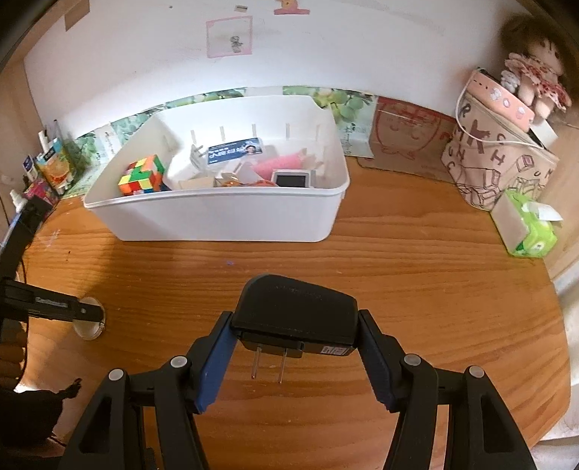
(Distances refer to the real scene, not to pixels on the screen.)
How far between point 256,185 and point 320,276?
5.03 inches

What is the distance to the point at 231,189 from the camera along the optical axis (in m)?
0.195

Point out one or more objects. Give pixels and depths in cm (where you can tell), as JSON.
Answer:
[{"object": "disc", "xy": [90, 326]}, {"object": "colourful puzzle cube", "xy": [142, 175], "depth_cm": 26.8}, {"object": "white bin", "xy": [225, 215], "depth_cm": 22.3}, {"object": "black plug adapter", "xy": [297, 309], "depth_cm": 10.2}, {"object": "green tissue pack", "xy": [530, 230]}, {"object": "patterned bag", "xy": [496, 166]}]

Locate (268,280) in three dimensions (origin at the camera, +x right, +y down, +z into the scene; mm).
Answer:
(-10, 22, 112)

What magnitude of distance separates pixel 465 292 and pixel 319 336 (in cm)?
24.1

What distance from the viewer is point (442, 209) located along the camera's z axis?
0.992 feet

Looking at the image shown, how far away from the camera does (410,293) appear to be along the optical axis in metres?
0.223

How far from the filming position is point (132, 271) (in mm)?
243

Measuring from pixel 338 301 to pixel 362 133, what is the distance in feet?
1.225

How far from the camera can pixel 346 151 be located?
0.378 meters

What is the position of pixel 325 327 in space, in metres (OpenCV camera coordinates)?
(0.016, 0.041, 0.096)

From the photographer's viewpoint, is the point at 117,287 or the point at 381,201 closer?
the point at 117,287

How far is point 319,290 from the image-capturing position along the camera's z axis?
0.357 feet

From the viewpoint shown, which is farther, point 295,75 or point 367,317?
point 295,75

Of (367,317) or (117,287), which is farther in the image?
(117,287)

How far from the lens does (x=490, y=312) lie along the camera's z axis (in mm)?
199

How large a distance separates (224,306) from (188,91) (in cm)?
36.3

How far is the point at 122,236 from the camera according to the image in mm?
258
